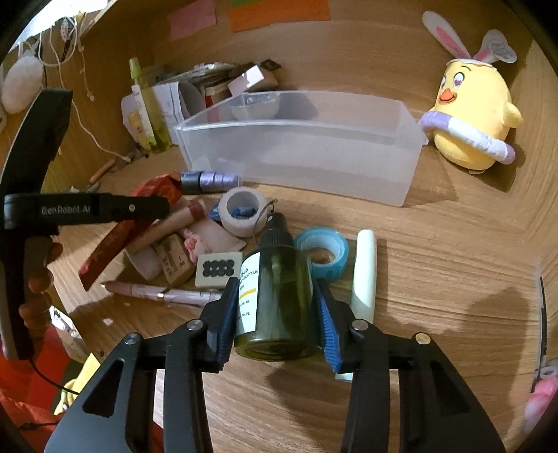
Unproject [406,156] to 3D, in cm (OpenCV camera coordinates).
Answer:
(10.7, -6.2, 14.5)

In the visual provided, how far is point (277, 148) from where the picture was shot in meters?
0.192

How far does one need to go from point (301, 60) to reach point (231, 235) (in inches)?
14.47

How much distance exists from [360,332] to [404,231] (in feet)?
0.427

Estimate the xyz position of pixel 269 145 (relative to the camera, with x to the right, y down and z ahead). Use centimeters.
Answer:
(-0.5, -8.2, 19.1)

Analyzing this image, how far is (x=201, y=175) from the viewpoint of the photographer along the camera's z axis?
0.226 metres

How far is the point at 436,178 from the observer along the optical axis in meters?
0.211

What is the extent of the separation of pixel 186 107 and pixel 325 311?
0.383 metres

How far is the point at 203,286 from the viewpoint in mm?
135

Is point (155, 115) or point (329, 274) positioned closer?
point (329, 274)

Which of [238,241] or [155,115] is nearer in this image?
[238,241]

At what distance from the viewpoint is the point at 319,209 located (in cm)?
19.6

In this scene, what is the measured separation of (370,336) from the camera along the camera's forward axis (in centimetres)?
6.7

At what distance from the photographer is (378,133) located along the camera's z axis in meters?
0.141

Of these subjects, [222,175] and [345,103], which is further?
[345,103]

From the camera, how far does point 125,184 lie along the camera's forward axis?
12.20 inches

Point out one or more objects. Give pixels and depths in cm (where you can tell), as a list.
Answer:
- dotted tile (219,269): 14.1 cm
- clear bin (296,153)
- green bottle (277,296): 8.8 cm
- yellow chick plush (474,115)
- pink pen (164,294): 13.9 cm
- pale tube (364,279): 12.5 cm

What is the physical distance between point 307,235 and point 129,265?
17.0cm
